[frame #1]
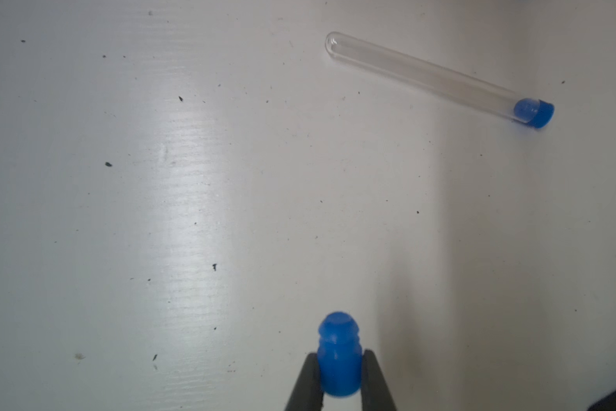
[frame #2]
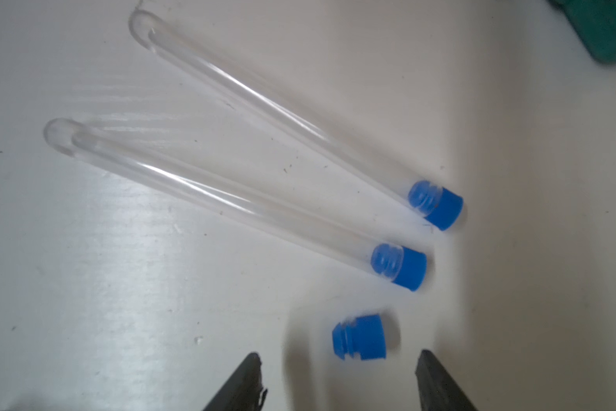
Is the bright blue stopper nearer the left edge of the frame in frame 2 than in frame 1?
no

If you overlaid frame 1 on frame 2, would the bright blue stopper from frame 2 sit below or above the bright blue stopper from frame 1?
above

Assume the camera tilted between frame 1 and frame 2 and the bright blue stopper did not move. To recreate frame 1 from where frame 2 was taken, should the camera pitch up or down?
up

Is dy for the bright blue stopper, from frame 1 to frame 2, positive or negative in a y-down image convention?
negative

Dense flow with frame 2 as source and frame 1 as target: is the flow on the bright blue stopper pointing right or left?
left

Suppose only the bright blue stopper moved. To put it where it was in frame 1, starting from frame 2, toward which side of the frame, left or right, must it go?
left

